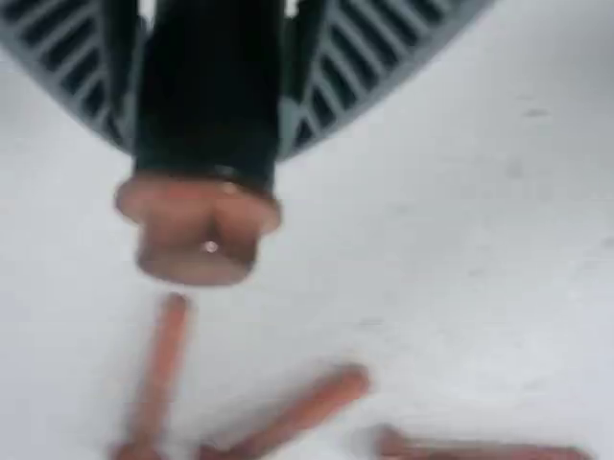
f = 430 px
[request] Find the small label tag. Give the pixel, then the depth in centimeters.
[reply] No small label tag in view, so I can't say.
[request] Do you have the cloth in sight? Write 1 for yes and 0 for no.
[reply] 0
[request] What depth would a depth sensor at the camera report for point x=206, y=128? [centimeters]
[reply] The distance from the camera to point x=206, y=128 is 9.2 centimetres.
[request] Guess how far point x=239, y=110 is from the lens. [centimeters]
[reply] The scene depth at point x=239, y=110 is 9.6 centimetres.
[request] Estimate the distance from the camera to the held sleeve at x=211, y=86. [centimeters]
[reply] The estimated depth of the held sleeve at x=211, y=86 from the camera is 9.5 centimetres.
